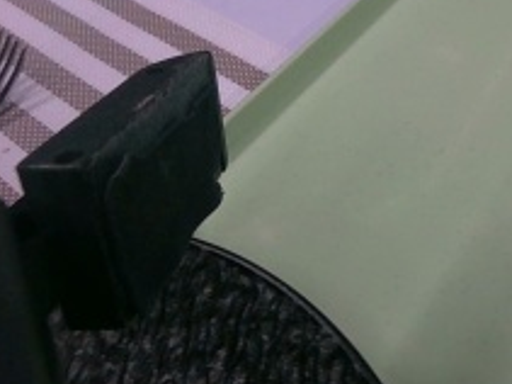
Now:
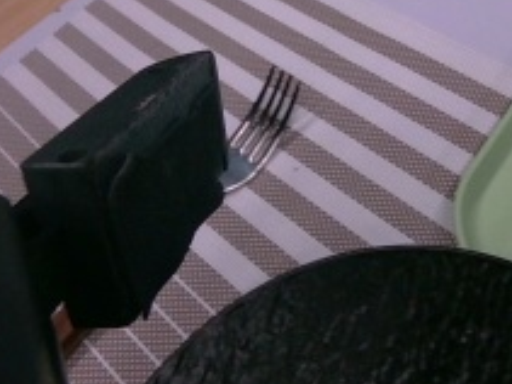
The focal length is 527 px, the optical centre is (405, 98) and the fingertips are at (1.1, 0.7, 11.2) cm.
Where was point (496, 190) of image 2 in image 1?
[235, 174]
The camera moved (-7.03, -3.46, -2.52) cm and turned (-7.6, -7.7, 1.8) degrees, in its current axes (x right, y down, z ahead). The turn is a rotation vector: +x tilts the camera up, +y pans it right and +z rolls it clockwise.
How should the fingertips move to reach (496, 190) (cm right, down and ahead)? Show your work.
Match in image 1: (235, 174)
Lens distortion: small
With the camera's turn undone = (235, 174) rotated by (7.6, 7.7, -1.8) degrees = (313, 106)
Disparity in x = 313 - 496 = -183 px
Pixels from centre = 313 - 405 = -92 px
Depth = (focal length * move right - pixels from centre * move ahead) / disparity = (527 * (-7.03) - (-92) * (-2.52)) / (-183) = (-3704.81 - 231.84) / (-183) = -3936.65 / (-183) = 21.5 cm
Right of the camera = (x - centre x) * depth / focal length = (496 - 405) * 21.5 / 527 = 3.7 cm
Down from the camera = (y - centre y) * depth / focal length = (190 - 98) * 21.5 / 527 = 3.8 cm
From the fingertips = (right, down, depth) - fingertips = (3.7, 3.8, 21.5) - (1.1, 0.7, 11.2) = (2.6, 3.1, 10.3) cm
Between the fingers? no
